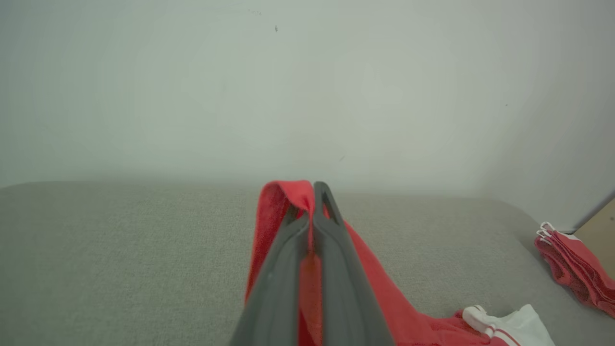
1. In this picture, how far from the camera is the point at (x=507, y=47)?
Roughly 18.5 inches.
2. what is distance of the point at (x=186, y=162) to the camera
Depth: 20.2 inches.
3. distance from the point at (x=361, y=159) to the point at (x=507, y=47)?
They're about 15.3 inches apart.
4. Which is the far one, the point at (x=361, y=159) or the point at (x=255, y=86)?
The point at (x=361, y=159) lies farther out.
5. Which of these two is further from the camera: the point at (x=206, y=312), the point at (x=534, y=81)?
That's the point at (x=534, y=81).
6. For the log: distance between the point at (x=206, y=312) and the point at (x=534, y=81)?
I get 31.7 inches.
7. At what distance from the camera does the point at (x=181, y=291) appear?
I'd estimate 9.8 inches.
